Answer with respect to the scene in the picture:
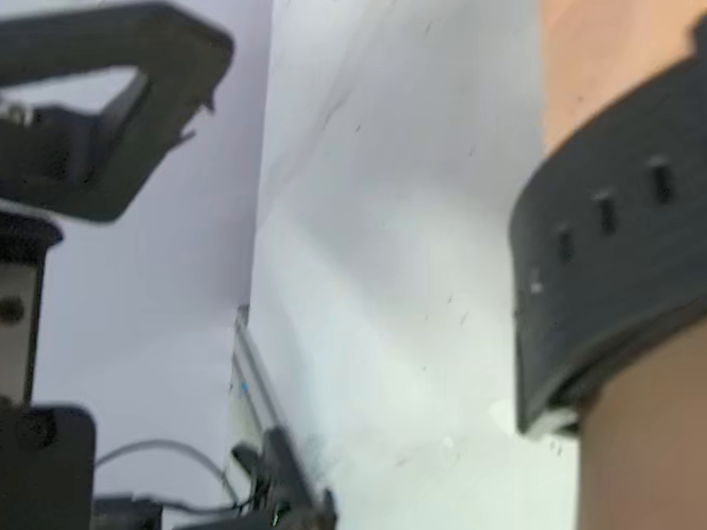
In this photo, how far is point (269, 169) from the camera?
0.644m

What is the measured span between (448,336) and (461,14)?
111 millimetres

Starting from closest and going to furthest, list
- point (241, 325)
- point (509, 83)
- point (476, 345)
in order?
point (509, 83), point (476, 345), point (241, 325)

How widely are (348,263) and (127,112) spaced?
10.33 inches

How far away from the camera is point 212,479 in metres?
0.814

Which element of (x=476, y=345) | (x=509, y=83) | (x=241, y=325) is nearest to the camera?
(x=509, y=83)

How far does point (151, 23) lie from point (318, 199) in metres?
0.352

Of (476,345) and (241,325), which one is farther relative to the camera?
(241,325)

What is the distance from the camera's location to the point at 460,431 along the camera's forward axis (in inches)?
10.41

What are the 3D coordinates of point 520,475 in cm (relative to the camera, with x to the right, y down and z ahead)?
(5.0, 5.9, 22.3)

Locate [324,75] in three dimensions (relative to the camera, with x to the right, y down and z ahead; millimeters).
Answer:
(-17, -110, 466)

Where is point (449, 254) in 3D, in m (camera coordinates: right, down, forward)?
(0.036, -0.003, 0.273)

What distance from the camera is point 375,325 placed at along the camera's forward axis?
0.360 metres

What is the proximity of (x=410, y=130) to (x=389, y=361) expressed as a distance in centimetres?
9.7

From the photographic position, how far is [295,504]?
0.483 meters

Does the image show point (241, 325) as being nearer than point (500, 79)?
No

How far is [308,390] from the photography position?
0.493 m

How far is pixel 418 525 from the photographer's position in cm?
30.6

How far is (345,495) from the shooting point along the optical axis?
40.9 cm

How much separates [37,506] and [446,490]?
0.143 metres

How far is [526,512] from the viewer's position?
0.721 feet
